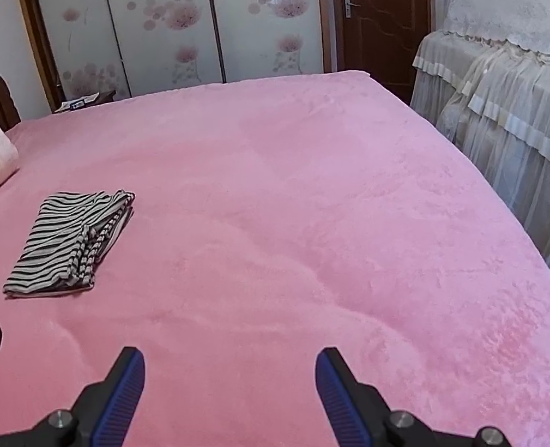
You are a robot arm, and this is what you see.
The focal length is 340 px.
Prompt: The spot at pixel 33,316 — depth? Answer in m. Leave out the unit.
Response: 0.436

Prompt: I want to know how far the pink bed at 283,243 is from the spot at pixel 504,355. Answer in m. Leave out the unit.
Response: 0.391

Prompt: How far off is the spot at pixel 422,224 from whoever took this picture? Answer in m. Leave out the unit.
Response: 0.572

Prompt: What distance is the black-and-white striped garment at 73,243 from the camera at? Answer in m. Leave out the unit.
Response: 0.519

Prompt: Report the depth value at the pink bed at 283,243. Answer in m. Leave out the unit.
Response: 0.552

Prompt: Estimate the camera's range to the spot at pixel 37,375. Answer in m. Leave out the unit.
Response: 0.349

Prompt: 0.6 meters — is the spot at pixel 248,342 closer than that to the camera? Yes or no?
Response: yes

Prompt: Estimate how far from the lens the spot at pixel 273,351 is. Answer in m. Leave out the unit.
Response: 0.388

